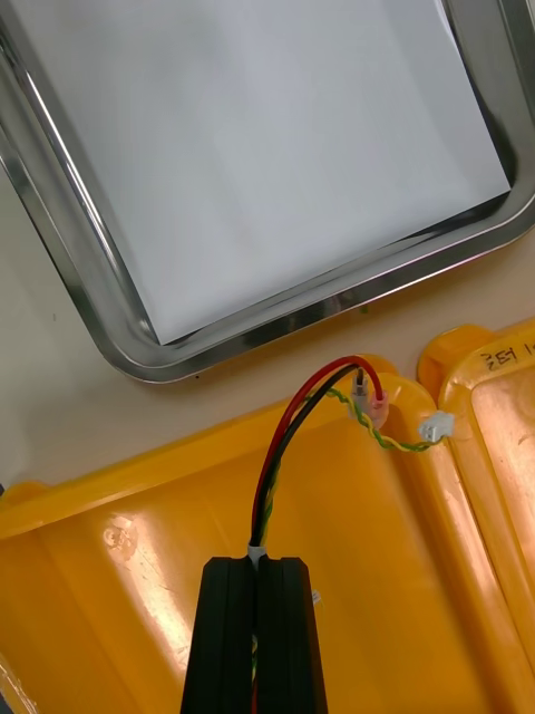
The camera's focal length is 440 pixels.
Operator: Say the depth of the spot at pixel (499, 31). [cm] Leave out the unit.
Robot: 19.6
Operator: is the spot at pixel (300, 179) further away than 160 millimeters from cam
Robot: yes
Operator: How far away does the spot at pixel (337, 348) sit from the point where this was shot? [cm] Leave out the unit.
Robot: 26.7
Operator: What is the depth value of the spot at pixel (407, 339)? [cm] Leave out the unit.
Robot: 26.1
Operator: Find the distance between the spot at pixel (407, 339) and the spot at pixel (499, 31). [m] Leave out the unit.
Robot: 0.152
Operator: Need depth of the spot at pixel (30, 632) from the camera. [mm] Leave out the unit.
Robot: 308
